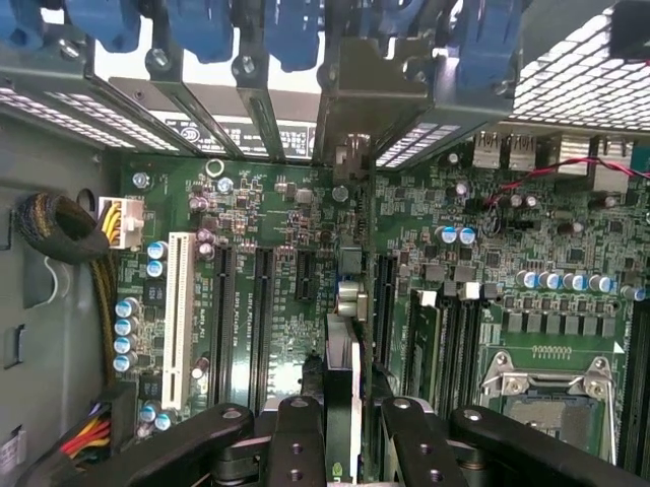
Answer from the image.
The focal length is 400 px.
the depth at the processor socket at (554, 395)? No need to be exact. Approximately 215 mm.
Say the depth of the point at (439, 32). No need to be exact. Approximately 91 mm.
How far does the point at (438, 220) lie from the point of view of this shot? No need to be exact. Approximately 208 mm.
